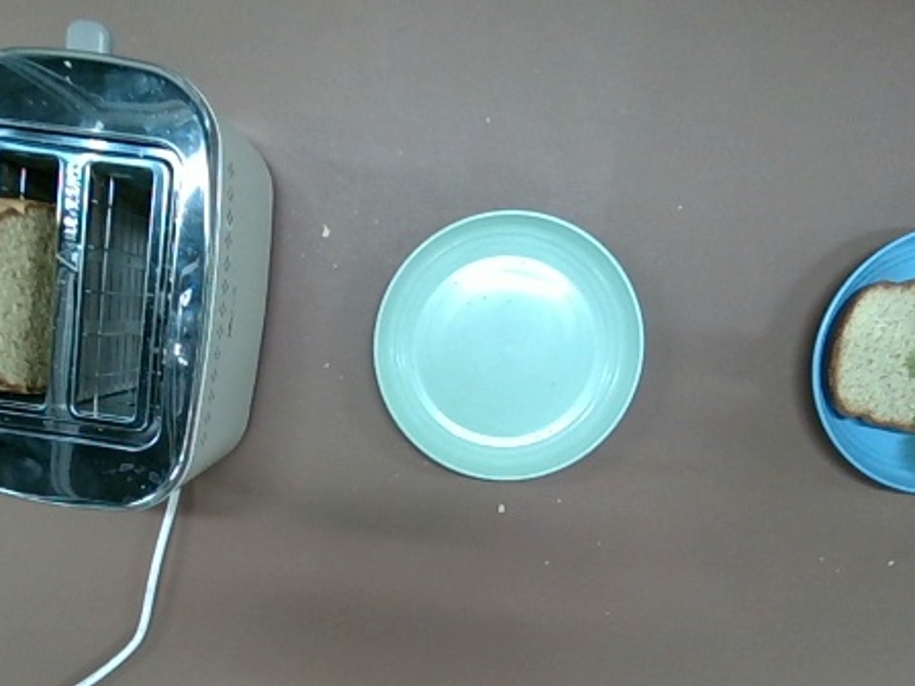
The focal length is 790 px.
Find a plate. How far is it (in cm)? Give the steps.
Pixel: (509, 325)
Opposite edges: (374, 345), (644, 345)
Span in the image = 644 - 374 = 270 px
True span ~ 19.9 cm
Distance = focal length * true span / span in the image = 790 * 19.9 / 270 = 58.2 cm
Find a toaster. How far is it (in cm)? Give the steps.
Pixel: (156, 188)
Opposite edges: (86, 506), (115, 58)
Span in the image = sqrt((115 - 86)**2 + (506 - 58)**2) = 449 px
True span ~ 24.4 cm
Distance = focal length * true span / span in the image = 790 * 24.4 / 449 = 42.9 cm
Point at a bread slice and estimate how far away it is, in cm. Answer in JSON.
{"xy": [1, 248], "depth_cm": 40.7}
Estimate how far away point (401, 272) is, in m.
0.580
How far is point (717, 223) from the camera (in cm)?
58.4
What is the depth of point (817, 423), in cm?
60.7
